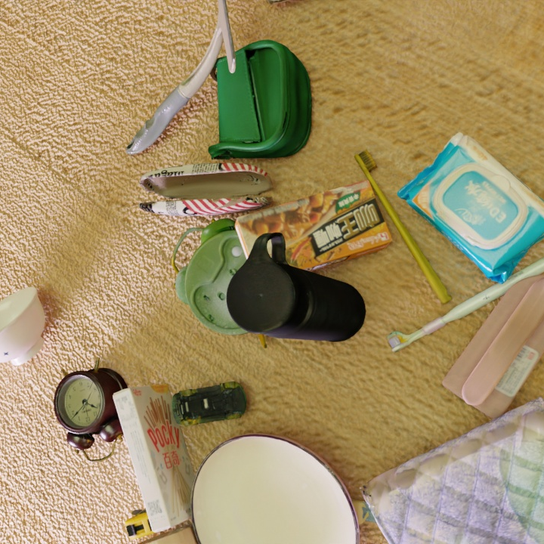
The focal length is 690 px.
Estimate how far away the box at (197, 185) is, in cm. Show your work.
Edge pixels: (142, 186), (271, 180)
Actual size across the view ≈ 15.2 cm
Size in pixels = √((271 − 142)² + (186 − 180)²) = 129 px
Distance from the camera = focal length × actual size / size in pixels = 690 × 15.2 / 129 = 81.3 cm
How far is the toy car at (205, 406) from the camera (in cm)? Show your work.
Edge pixels: (172, 411), (246, 396)
Actual size across the view ≈ 8.7 cm
Size in pixels = √((246 − 172)² + (411 − 396)²) = 76 px
Distance from the camera = focal length × actual size / size in pixels = 690 × 8.7 / 76 = 79.0 cm
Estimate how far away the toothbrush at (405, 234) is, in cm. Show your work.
Edge pixels: (360, 152), (447, 303)
Actual size across the view ≈ 18.7 cm
Size in pixels = √((447 − 360)² + (303 − 152)²) = 174 px
Distance from the camera = focal length × actual size / size in pixels = 690 × 18.7 / 174 = 74.2 cm
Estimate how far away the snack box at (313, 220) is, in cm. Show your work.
Edge pixels: (244, 254), (383, 213)
Actual size across the view ≈ 15.4 cm
Size in pixels = √((383 − 244)² + (254 − 213)²) = 145 px
Distance from the camera = focal length × actual size / size in pixels = 690 × 15.4 / 145 = 73.3 cm
